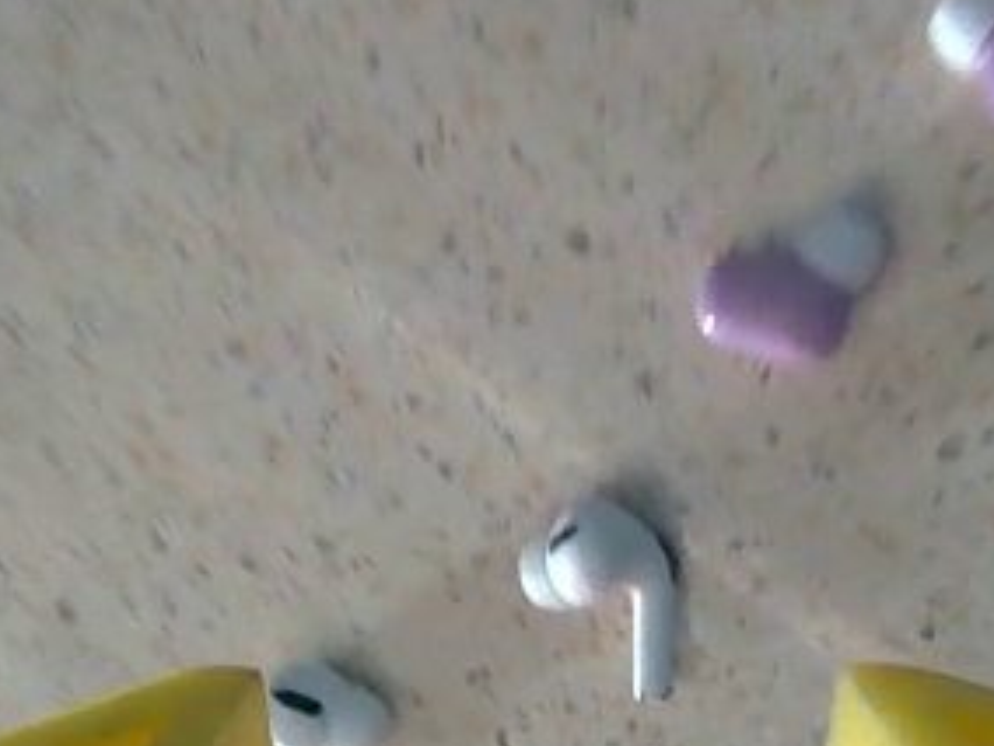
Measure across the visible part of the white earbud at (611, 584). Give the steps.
Real span ≈ 2.7 cm
Endpoints: (552, 529), (675, 643)
Span in pixels = √((675 - 552)² + (643 - 529)²) = 168 px
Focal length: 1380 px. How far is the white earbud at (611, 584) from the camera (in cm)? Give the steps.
Distance = focal length · real span / span in pixels = 1380 · 2.7 / 168 = 22.2 cm
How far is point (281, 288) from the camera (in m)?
0.239
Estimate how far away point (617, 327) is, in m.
0.212
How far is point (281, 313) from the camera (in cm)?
24.0
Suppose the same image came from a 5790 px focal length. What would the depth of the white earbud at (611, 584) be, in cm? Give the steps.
Distance = focal length · real span / span in pixels = 5790 · 2.7 / 168 = 93.1 cm
